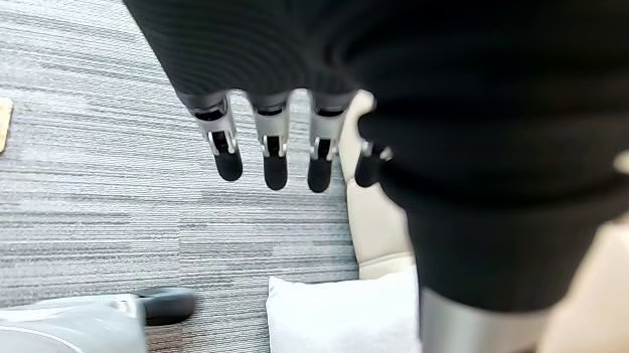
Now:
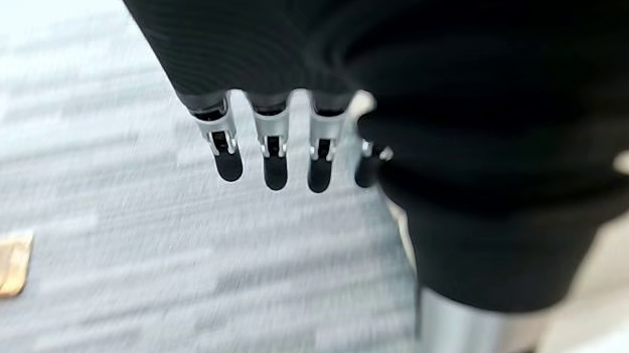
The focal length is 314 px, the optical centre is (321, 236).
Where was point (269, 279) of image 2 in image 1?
[248, 199]
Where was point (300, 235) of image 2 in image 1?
hidden
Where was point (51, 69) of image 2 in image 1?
out of view
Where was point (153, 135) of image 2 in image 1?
hidden
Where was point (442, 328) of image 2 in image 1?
on the gripper
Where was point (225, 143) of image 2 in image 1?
on the gripper
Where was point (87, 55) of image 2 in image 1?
out of view
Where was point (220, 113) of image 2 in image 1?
on the gripper
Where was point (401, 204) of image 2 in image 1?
on the gripper
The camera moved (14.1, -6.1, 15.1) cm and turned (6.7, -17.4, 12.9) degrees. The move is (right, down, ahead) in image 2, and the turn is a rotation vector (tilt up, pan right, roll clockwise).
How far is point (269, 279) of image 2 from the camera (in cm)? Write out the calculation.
In image 1: (248, 199)
Lens distortion: small
Corrected for the turn = (248, 199) rotated by (-6.7, 17.4, -12.9) degrees = (342, 242)
Disparity in x = 342 - 269 = 73 px
Pixels from centre = 342 - 321 = 21 px
Depth = (focal length * move right - pixels from centre * move ahead) / disparity = (314 * 14.1 - 21 * 15.1) / 73 = (4427.4 - 317.1) / 73 = 4110.3 / 73 = 56.3 cm
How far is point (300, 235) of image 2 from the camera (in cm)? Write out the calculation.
In image 1: hidden, so can't triangulate
Depth by eye: about 59.6 cm
